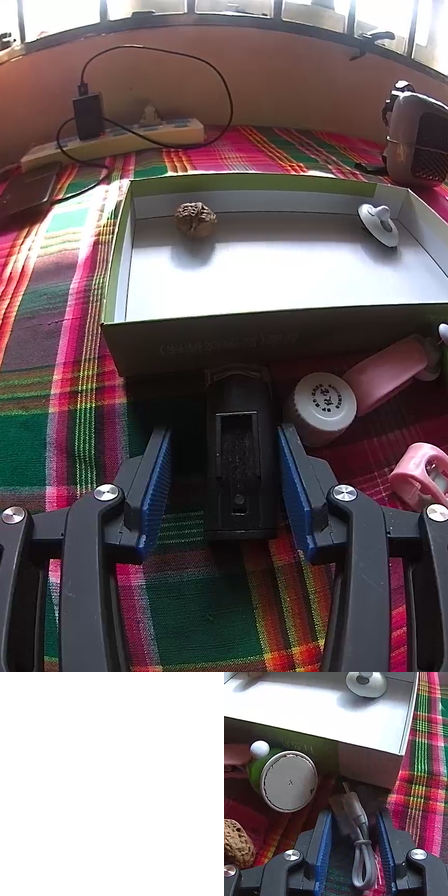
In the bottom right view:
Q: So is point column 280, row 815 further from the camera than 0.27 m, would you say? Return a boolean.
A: False
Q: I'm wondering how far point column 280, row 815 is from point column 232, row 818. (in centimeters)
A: About 3.7 cm.
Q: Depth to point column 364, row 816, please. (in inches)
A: About 4.7 in from the camera.
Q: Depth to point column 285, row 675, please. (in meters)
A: Looks like 0.231 m.
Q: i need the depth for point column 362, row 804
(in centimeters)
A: Close to 13.6 cm.
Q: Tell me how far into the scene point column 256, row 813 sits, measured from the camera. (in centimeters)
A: The depth is 13.8 cm.
